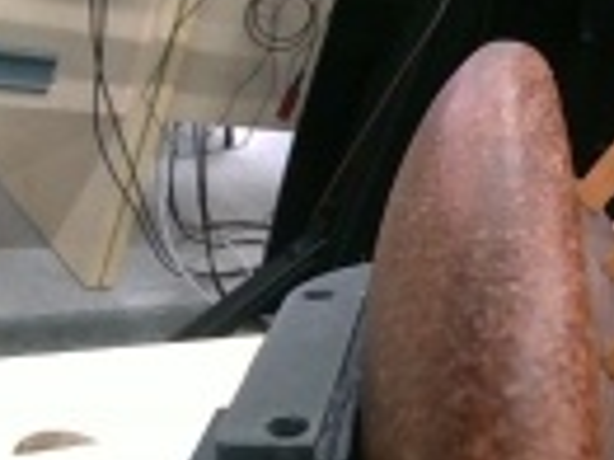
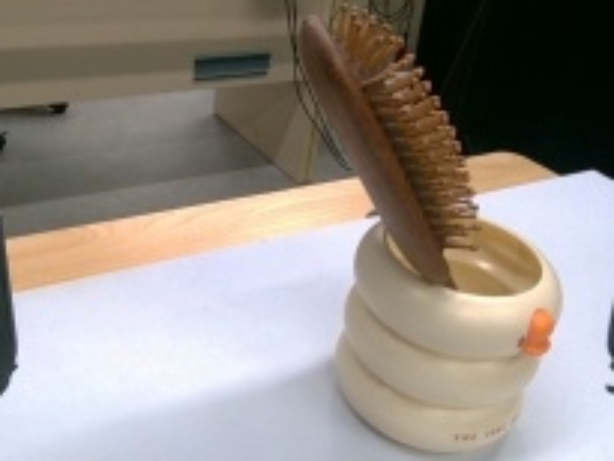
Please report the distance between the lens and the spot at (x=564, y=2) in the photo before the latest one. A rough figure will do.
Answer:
5 ft
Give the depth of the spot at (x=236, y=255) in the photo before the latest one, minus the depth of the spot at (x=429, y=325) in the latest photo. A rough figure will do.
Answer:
6 ft
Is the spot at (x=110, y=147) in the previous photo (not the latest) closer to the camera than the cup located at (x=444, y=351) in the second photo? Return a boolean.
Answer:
false
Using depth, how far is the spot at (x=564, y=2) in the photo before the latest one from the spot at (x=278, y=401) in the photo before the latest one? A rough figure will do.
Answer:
5 ft
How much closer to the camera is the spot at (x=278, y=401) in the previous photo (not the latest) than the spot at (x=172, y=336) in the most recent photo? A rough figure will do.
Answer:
1 ft
